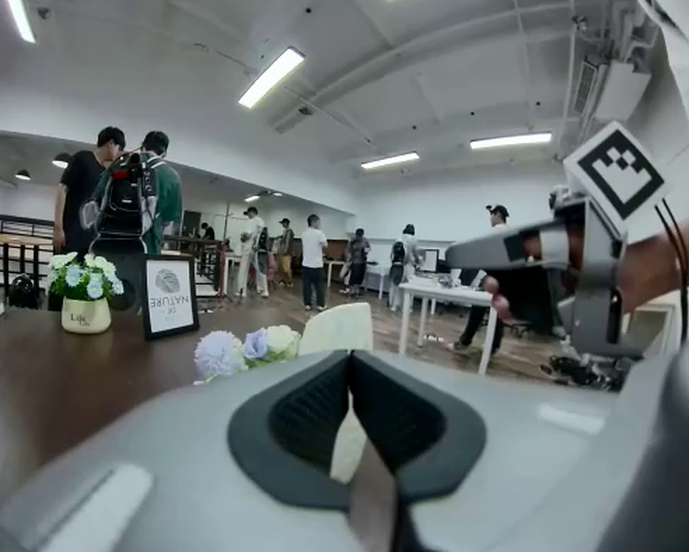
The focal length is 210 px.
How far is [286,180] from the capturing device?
3.956 metres

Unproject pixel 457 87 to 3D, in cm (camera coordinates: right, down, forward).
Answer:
(165.4, -264.1, 209.2)

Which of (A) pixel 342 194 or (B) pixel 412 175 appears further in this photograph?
(A) pixel 342 194

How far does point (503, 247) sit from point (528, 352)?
2986 millimetres

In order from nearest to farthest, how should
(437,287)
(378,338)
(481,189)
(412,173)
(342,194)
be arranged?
(437,287) → (378,338) → (481,189) → (412,173) → (342,194)

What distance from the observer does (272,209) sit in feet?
16.852

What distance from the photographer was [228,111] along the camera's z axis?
8.861ft

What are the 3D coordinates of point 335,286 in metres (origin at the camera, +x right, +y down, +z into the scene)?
(-0.231, 0.272, 5.401)

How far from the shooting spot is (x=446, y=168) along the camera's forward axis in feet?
13.272

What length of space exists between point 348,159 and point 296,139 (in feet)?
4.061

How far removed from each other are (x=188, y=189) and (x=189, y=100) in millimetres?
2071

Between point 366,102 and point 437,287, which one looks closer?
point 437,287

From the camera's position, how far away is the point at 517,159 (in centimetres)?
307.8

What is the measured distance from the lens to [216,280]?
3.442m

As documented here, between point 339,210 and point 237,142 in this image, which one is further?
point 339,210

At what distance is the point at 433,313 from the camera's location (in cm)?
378.9

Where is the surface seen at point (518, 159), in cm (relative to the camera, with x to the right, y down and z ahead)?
(349.2, -219.3, 306.9)

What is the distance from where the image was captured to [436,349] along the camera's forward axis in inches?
88.77

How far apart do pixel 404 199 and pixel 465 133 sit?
6.760 feet

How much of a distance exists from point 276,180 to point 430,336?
383.7 centimetres

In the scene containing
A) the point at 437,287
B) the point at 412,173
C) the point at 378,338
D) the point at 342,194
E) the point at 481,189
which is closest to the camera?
the point at 437,287

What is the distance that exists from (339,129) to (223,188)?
299.6 cm

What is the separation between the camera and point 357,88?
2.246 meters
